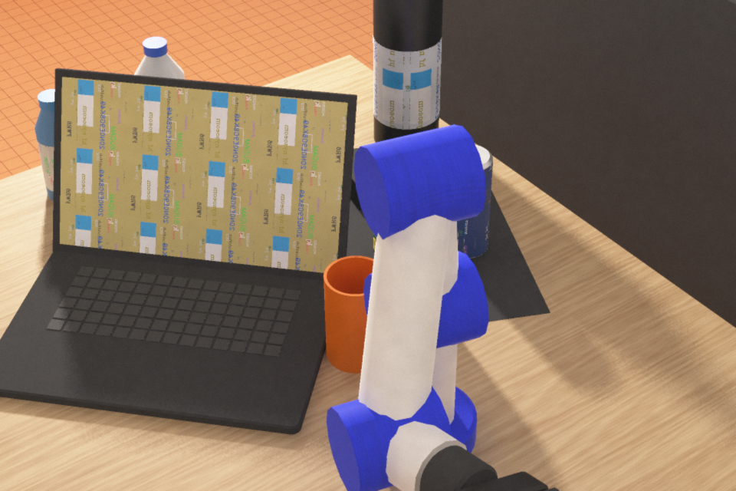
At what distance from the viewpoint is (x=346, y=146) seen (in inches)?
57.12

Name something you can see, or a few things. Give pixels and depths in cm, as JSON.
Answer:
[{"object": "laptop", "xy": [186, 250], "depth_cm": 150.9}]

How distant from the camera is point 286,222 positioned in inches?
58.31

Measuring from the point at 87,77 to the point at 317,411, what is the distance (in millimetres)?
476

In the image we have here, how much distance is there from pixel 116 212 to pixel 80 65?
6.934 feet

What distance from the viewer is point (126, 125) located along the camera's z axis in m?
1.49

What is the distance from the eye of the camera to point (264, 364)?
137.9 cm

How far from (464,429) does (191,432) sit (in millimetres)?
280

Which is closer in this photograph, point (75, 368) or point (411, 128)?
point (75, 368)

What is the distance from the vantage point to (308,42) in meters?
3.61

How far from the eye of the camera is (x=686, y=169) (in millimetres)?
1671

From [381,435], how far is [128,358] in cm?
38.1

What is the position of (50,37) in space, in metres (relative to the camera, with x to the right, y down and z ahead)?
(-0.897, -0.588, 3.646)

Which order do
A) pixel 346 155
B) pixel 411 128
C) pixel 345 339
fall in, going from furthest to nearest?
1. pixel 411 128
2. pixel 346 155
3. pixel 345 339

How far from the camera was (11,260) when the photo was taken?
60.75 inches

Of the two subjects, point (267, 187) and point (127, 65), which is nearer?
point (267, 187)

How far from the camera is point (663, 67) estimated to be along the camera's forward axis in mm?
1637

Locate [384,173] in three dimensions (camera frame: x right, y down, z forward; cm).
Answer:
(1.4, -6.0, 108.9)
